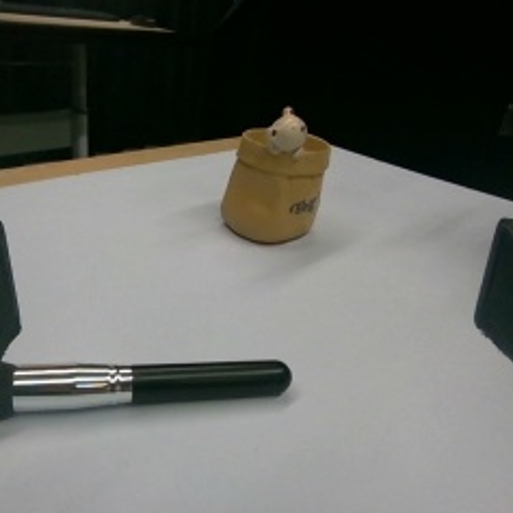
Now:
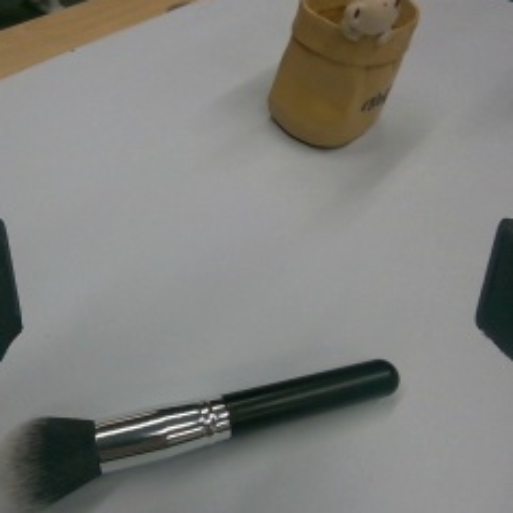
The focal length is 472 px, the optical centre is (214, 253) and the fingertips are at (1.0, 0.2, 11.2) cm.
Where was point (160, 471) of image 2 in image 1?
[66, 423]
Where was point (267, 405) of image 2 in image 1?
[168, 377]
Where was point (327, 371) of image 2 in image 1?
[227, 361]
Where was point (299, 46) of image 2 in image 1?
[240, 163]
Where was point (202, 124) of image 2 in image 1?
[165, 223]
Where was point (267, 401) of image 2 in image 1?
[169, 374]
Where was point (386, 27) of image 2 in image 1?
[298, 145]
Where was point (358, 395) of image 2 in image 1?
[251, 382]
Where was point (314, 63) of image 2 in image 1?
[250, 174]
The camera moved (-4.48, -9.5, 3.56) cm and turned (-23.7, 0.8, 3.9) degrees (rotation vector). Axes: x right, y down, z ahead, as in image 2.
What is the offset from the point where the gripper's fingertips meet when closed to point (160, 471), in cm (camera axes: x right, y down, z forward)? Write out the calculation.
In image 1: (66, 423)
Lens distortion: small
Without the rotation = (66, 423) rotated by (23.7, -0.8, -3.9) degrees = (73, 231)
Parallax in y = 231 - 471 = -240 px
Pixels from centre = 231 - 253 = -22 px
Depth = (focal length × move down - pixels from centre × move ahead) / parallax = (472 × (-9.5) - (-22) × 3.56) / (-240) = (-4484 - (-78.32)) / (-240) = -4405.68 / (-240) = 18.4 cm
Right of the camera = (x - centre x) × depth / focal length = (160 - 214) × 18.4 / 472 = -2.1 cm
Down from the camera = (y - centre y) × depth / focal length = (471 - 253) × 18.4 / 472 = 8.5 cm
From the fingertips = (right, down, depth) - fingertips = (-2.1, 8.5, 18.4) - (1.0, 0.2, 11.2) = (-3.1, 8.3, 7.2) cm
If I closed now, would that point be between the fingertips? no
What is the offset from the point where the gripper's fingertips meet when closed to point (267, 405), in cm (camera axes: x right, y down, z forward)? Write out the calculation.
In image 1: (168, 377)
Lens distortion: small
Without the rotation = (168, 377) rotated by (23.7, -0.8, -3.9) degrees = (164, 182)
Parallax in y = 182 - 405 = -223 px
Pixels from centre = 182 - 253 = -71 px
Depth = (focal length × move down - pixels from centre × move ahead) / parallax = (472 × (-9.5) - (-71) × 3.56) / (-223) = (-4484 - (-252.76)) / (-223) = -4231.24 / (-223) = 19.0 cm
Right of the camera = (x - centre x) × depth / focal length = (267 - 214) × 19.0 / 472 = 2.1 cm
Down from the camera = (y - centre y) × depth / focal length = (405 - 253) × 19.0 / 472 = 6.1 cm
From the fingertips = (right, down, depth) - fingertips = (2.1, 6.1, 19.0) - (1.0, 0.2, 11.2) = (1.1, 5.9, 7.8) cm
If I closed now, would that point be between the fingertips? no
